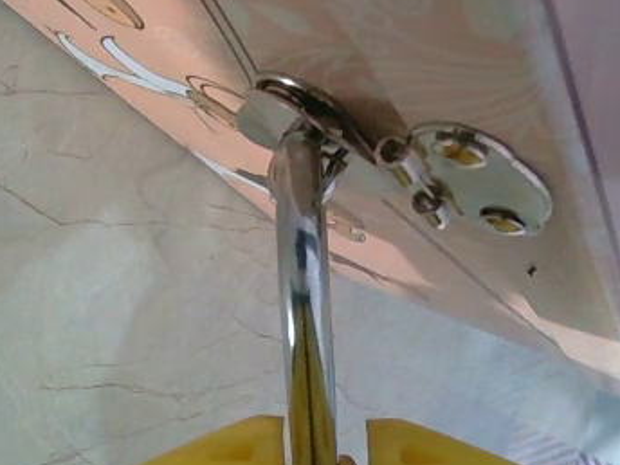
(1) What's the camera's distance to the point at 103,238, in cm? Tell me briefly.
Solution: Close to 13.4cm.
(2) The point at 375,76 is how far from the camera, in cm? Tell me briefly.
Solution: Roughly 6.8cm.
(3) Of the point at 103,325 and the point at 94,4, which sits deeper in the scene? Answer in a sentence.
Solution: That would be the point at 103,325.
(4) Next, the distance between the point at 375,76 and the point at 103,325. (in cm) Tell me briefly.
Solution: Around 9.2cm, point to point.
